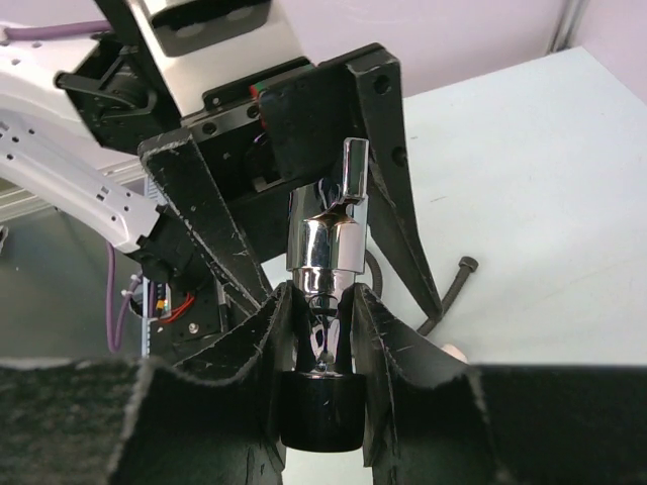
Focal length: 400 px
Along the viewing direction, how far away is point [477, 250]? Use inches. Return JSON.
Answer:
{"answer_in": 22.0}
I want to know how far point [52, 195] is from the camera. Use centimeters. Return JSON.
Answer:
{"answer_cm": 41.2}
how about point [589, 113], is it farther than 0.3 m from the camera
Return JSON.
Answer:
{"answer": true}
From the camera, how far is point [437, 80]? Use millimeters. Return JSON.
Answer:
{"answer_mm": 791}
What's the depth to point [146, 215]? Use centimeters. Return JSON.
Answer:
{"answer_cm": 46.7}
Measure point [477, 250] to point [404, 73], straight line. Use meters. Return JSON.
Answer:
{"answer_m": 0.401}
